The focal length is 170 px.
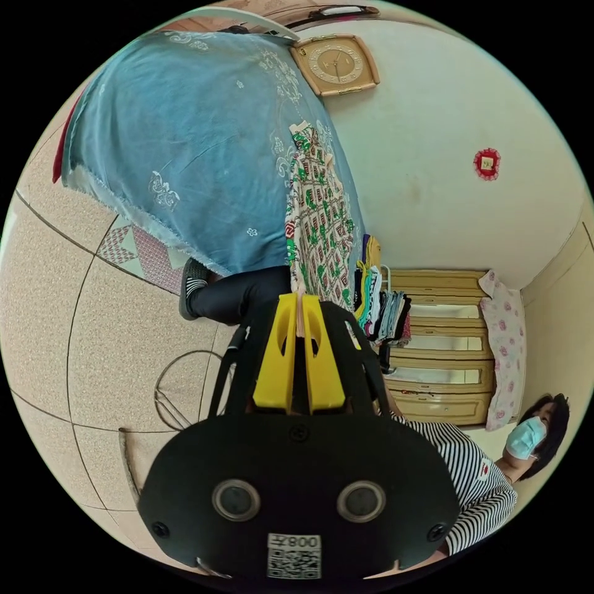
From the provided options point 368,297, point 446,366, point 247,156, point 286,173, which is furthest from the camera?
point 446,366

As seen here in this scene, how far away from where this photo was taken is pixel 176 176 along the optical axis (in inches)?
7.98

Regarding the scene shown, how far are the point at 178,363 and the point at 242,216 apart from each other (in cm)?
70.5

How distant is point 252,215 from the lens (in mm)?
301

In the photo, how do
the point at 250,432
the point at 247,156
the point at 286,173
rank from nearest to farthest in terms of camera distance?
the point at 250,432 < the point at 247,156 < the point at 286,173

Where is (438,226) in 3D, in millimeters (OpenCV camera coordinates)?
(1341, -734, 1261)

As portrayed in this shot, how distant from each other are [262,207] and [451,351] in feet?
7.604

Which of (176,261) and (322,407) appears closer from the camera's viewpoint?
(322,407)

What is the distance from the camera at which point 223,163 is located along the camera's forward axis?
0.206m

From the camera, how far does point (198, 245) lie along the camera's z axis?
1.318 feet

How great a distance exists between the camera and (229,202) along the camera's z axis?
0.875ft

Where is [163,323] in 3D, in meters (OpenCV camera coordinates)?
(-0.565, 0.088, 0.579)

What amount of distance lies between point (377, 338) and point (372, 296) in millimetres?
418

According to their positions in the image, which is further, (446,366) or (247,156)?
(446,366)

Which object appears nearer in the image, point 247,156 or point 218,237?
point 247,156

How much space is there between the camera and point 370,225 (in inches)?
61.30

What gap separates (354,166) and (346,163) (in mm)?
117

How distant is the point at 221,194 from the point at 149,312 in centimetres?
58.1

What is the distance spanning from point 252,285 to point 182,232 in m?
0.227

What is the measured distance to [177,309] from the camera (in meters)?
0.637

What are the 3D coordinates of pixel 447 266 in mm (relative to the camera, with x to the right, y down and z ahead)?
(1931, -459, 1757)

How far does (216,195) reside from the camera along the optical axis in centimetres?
25.0

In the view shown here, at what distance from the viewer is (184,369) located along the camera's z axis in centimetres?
65.6
